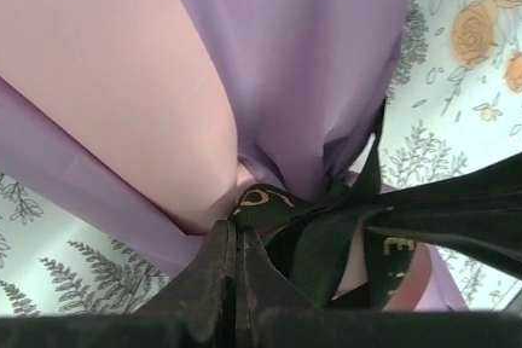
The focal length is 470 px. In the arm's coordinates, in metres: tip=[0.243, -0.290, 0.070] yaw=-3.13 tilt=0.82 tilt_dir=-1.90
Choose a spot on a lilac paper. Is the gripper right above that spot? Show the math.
Lilac paper: pixel (309, 17)
Going straight down, the gripper lands at: (190, 204)
Offset right in the picture ≈ 0.030 m
Offset up in the picture ≈ 0.071 m
Picture right, in the arm's axes = (cos(yaw), sin(yaw)) = (cos(-3.13), sin(-3.13)) = (-1.000, -0.012)
Picture up, in the arm's axes = (-sin(yaw), cos(yaw)) = (0.012, -1.000)
Move = offset right × picture right + offset up × picture up = 0.030 × (-1.000, -0.012) + 0.071 × (0.012, -1.000) = (-0.029, -0.071) m
Target = tip + move = (0.243, -0.290) + (-0.029, -0.071) = (0.214, -0.361) m
Distance to move = √((-0.029)² + (-0.071)²) = 0.077 m
Lined up (within 0.02 m)? 0.077 ≥ 0.02, so no
